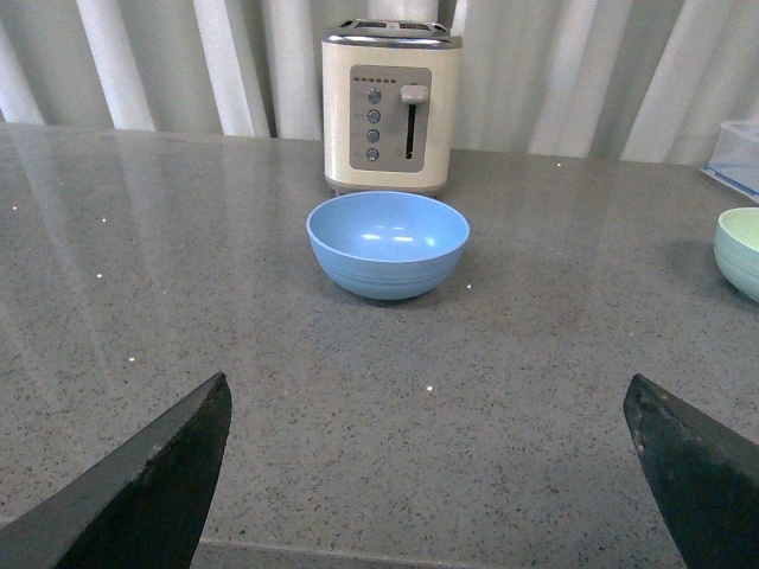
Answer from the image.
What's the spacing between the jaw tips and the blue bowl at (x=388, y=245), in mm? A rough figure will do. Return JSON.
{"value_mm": 363}
